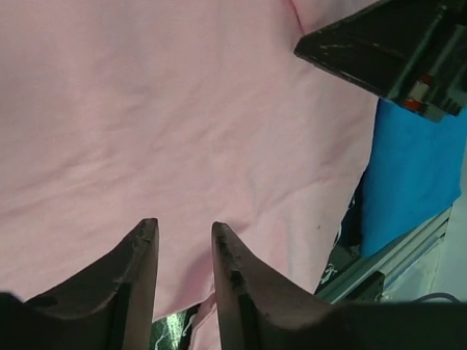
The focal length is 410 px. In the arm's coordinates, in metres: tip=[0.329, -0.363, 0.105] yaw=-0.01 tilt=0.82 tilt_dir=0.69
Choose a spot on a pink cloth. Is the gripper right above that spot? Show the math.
Pink cloth: pixel (67, 84)
Where the gripper would land: (78, 166)
Error right in the image ~ -0.002 m
Error up in the image ~ 0.043 m
Image right, in the arm's axes = (cos(yaw), sin(yaw)) = (cos(-0.01), sin(-0.01)) = (1.000, -0.010)
Image up, in the arm's axes = (-sin(yaw), cos(yaw)) = (0.010, 1.000)
Move = error right * image right + error up * image up = -0.002 * (1.000, -0.010) + 0.043 * (0.010, 1.000) = (-0.002, 0.043) m
Goal = tip + move = (0.329, -0.363) + (-0.002, 0.043) = (0.327, -0.320) m
Length of the move = sqrt((-0.002)**2 + 0.043**2) = 0.043 m
Lined up (within 0.02 m)? 0.043 >= 0.02, so no
